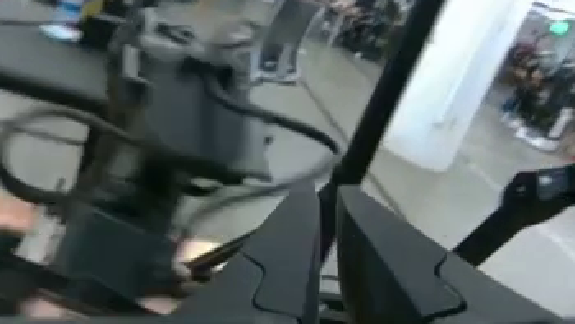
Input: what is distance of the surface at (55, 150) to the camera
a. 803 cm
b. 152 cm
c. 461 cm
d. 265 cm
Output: d
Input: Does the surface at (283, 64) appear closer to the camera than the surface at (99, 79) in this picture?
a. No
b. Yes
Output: a
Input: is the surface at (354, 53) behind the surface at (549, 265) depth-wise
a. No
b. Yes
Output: b
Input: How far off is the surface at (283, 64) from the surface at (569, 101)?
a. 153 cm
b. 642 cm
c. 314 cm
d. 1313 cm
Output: c
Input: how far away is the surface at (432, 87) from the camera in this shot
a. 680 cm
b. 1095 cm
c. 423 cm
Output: c
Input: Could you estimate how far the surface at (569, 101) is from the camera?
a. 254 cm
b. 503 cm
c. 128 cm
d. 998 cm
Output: b
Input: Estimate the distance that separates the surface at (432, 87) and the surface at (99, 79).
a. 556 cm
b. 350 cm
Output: b
